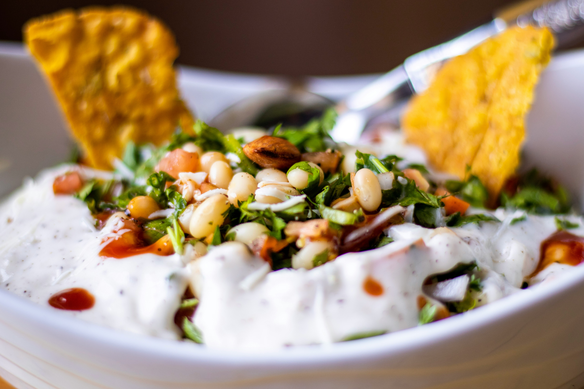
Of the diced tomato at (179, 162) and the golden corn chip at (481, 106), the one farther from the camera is the golden corn chip.
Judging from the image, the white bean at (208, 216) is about 0.5 inches long.
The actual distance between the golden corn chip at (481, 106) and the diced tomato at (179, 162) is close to 4.0 inches.
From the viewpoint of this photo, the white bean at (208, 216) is 5.5 inches away.
